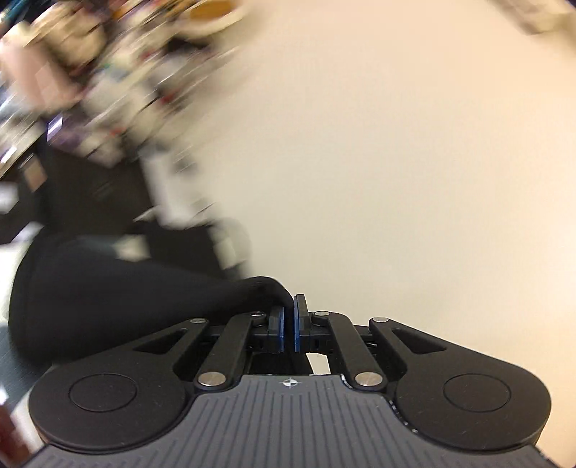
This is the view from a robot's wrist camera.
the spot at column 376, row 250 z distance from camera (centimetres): 59.1
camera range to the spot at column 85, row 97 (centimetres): 44.5
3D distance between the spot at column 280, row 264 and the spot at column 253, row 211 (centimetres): 14.4
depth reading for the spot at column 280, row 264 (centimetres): 64.7
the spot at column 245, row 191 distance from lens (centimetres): 65.2
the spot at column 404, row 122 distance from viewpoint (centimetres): 53.9
